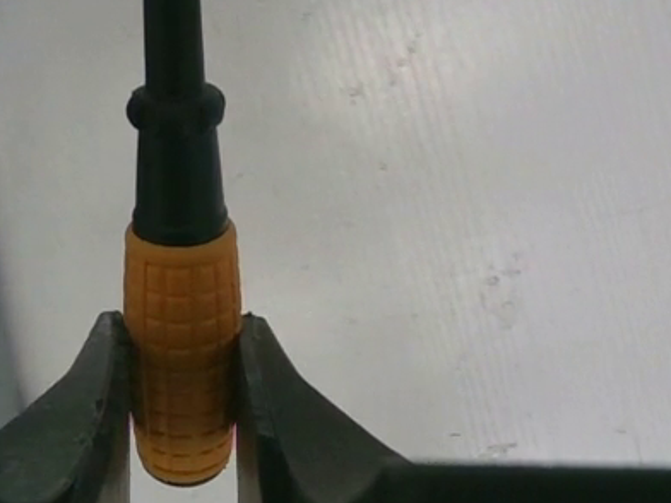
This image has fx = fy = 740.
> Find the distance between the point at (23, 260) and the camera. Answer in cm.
About 33.8 cm from the camera.
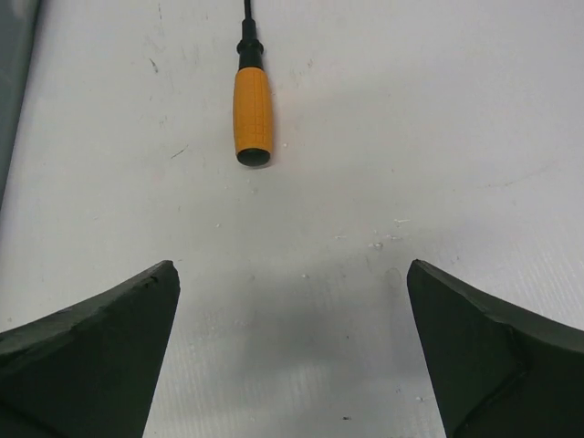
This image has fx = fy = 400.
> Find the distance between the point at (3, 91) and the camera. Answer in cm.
About 26.0 cm from the camera.
